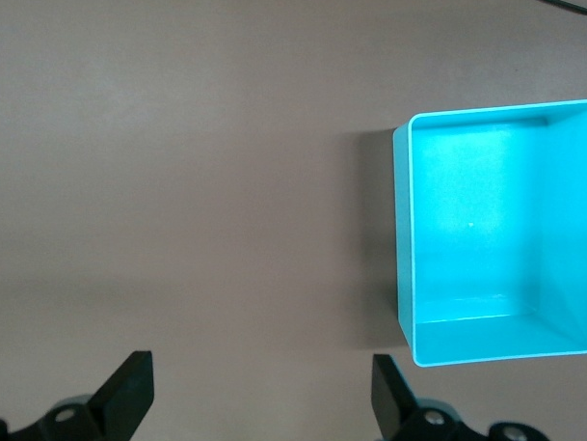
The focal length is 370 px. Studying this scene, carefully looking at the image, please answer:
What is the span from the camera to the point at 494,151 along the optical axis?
0.536m

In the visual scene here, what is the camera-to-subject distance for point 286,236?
55.6 centimetres

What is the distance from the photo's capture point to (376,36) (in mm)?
512

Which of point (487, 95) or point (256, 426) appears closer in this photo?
point (487, 95)

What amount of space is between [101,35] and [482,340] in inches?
26.27

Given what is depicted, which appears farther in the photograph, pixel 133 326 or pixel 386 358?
pixel 133 326

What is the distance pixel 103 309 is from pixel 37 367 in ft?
0.499

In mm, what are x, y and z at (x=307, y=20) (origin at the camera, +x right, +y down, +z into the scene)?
(20, -271, 507)

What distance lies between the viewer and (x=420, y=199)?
1.793 feet

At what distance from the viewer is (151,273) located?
1.845 feet

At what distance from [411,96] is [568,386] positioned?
20.98 inches

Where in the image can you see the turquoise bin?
[403, 233]

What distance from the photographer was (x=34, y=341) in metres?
0.578

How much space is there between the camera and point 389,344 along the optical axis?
0.588m

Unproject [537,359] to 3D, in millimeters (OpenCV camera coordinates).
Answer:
(393, 224, 596)

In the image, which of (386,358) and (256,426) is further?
(256,426)

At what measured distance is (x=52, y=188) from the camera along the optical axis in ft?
1.768

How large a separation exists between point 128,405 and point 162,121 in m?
0.467
